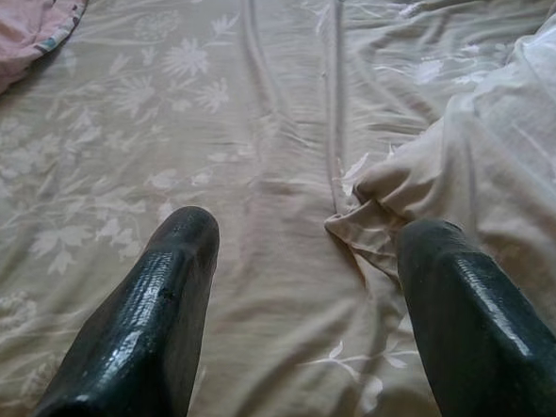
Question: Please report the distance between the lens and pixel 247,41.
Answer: 0.653m

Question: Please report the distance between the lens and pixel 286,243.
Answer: 0.445m

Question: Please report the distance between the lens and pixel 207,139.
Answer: 0.546m

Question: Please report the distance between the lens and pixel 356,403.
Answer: 0.357m

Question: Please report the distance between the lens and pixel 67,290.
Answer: 0.441m

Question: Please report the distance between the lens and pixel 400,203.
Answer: 0.387m

